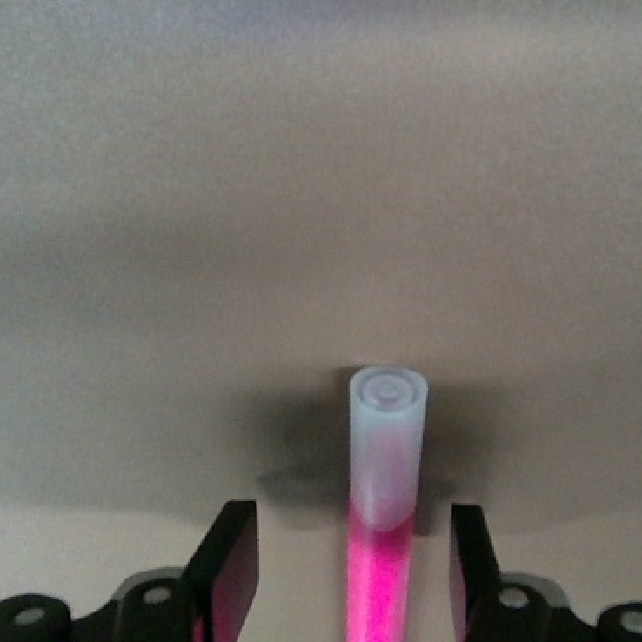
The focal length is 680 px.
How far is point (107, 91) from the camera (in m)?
0.108
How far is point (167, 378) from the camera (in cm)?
14.2
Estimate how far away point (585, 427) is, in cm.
14.6
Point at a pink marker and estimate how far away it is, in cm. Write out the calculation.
Position in the image: (381, 601)
Edges: (347, 544), (411, 544)
Apparent size = 411 - 347 = 64 px
Real size ~ 1.5 cm
Depth = focal length * real size / apparent size = 680 * 1.5 / 64 = 15.9 cm
